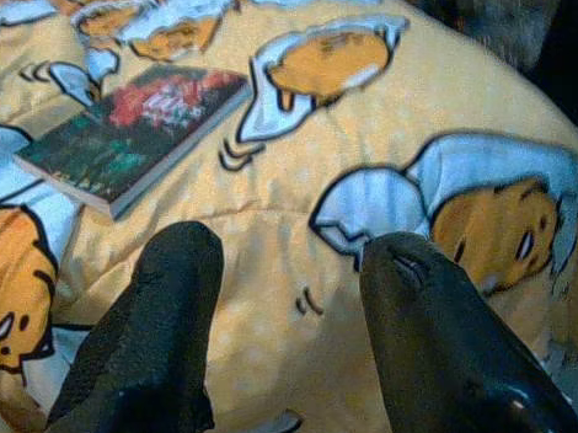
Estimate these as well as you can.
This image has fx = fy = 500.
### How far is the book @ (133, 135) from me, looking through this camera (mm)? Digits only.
463

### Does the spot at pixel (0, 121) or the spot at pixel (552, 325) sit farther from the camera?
spot at pixel (552, 325)

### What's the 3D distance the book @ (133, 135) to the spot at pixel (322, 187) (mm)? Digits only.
187

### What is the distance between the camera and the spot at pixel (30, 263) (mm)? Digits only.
382

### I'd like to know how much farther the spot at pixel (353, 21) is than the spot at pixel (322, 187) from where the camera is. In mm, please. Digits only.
169

